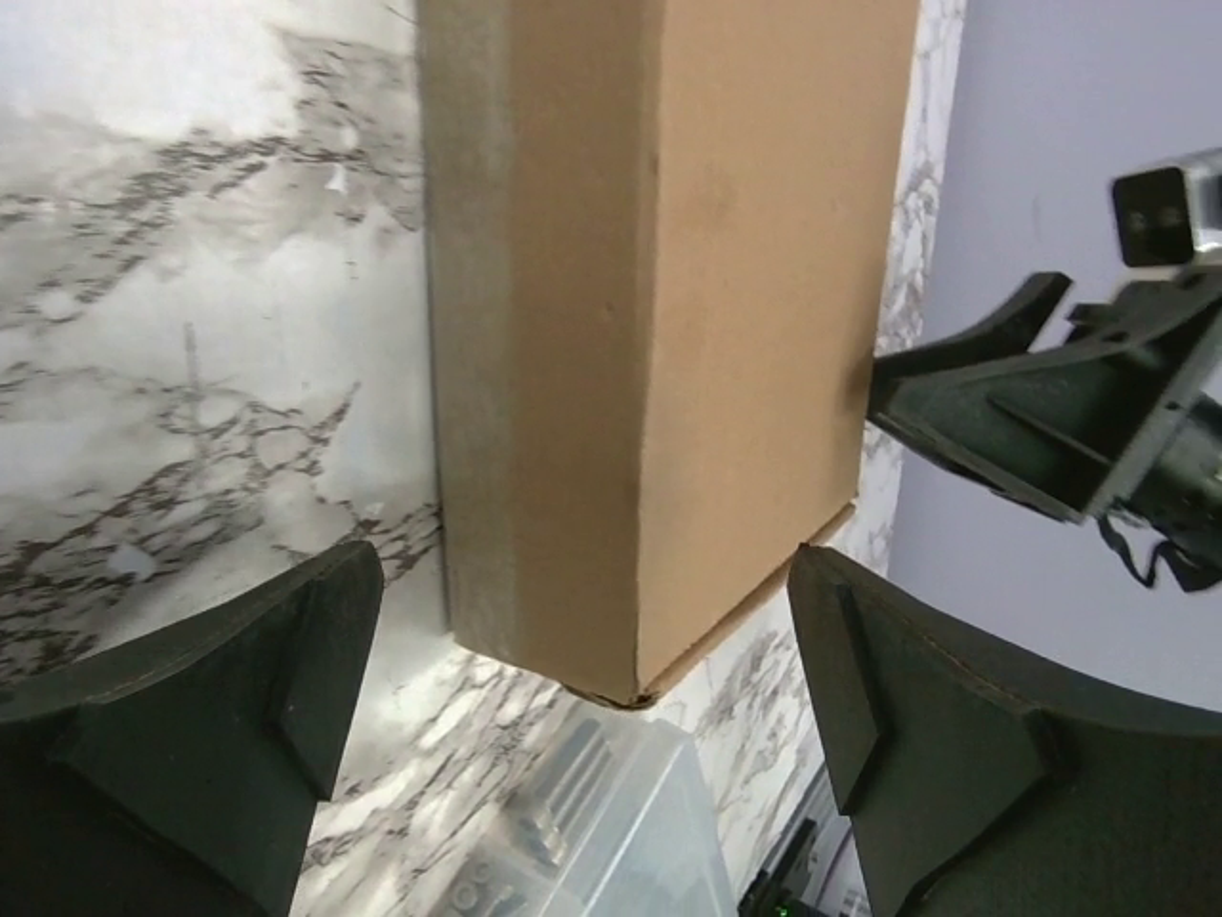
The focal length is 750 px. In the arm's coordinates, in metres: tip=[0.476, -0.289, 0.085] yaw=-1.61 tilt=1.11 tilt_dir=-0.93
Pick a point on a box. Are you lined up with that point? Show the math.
Box: at (663, 172)
Spot straight below the gripper: (372, 507)
Offset right in the image ≈ 0.026 m
Offset up in the image ≈ 0.075 m
Image right, in the arm's axes = (cos(yaw), sin(yaw)) = (cos(-1.61), sin(-1.61)) = (-0.039, -0.999)
Image up, in the arm's axes = (-sin(yaw), cos(yaw)) = (0.999, -0.039)
Move = offset right × image right + offset up × image up = 0.026 × (-0.039, -0.999) + 0.075 × (0.999, -0.039) = (0.074, -0.029) m
Goal = tip + move = (0.476, -0.289) + (0.074, -0.029) = (0.550, -0.318) m
Length of the move = √(0.074² + (-0.029)²) = 0.079 m
Lined up (within 0.02 m)? 0.079 ≥ 0.02, so no
